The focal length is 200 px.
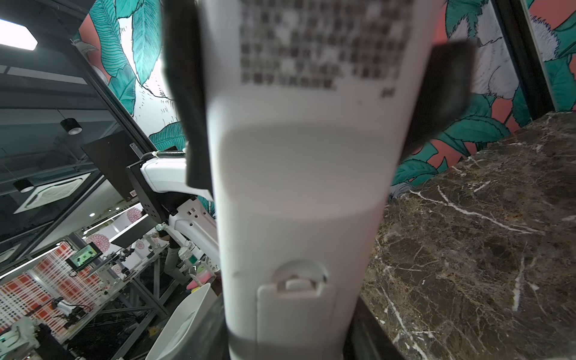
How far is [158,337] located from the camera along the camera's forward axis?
0.245ft

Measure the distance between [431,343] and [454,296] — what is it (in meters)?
0.331

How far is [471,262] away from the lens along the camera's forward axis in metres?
0.329

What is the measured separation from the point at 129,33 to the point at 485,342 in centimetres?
98.4

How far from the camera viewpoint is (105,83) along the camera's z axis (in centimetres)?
65.1

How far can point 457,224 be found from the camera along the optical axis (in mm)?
401

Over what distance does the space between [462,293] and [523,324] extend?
0.065 metres

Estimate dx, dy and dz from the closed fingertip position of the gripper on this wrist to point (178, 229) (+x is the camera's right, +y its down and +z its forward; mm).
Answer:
(-208, 29, 300)

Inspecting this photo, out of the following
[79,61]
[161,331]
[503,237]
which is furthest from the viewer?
[79,61]

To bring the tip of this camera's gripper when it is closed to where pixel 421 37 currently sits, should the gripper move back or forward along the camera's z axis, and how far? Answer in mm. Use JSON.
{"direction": "back", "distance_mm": 54}

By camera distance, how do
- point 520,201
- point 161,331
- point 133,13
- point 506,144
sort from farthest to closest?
point 133,13 → point 506,144 → point 520,201 → point 161,331

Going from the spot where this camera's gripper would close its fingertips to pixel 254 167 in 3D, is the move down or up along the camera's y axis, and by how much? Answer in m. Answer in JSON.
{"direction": "up", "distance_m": 0.055}

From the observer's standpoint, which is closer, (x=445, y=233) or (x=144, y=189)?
(x=144, y=189)

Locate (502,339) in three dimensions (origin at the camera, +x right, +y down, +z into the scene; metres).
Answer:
(0.258, 0.170, 0.239)

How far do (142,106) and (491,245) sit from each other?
36.78 inches

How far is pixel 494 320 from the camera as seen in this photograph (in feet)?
0.842

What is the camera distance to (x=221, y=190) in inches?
1.95

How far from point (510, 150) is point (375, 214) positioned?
0.662 meters

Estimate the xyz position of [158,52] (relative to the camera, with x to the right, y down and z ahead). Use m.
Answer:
(-0.377, -0.371, 0.598)

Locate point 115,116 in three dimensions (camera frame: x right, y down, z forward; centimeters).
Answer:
(-57.8, -22.4, 68.6)

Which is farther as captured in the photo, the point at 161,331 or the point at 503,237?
the point at 503,237

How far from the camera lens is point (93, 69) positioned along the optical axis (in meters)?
0.641

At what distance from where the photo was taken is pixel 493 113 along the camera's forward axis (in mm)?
560

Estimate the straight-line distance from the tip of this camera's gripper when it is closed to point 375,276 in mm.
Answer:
396

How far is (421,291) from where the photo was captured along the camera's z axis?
0.340m

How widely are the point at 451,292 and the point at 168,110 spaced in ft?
2.688
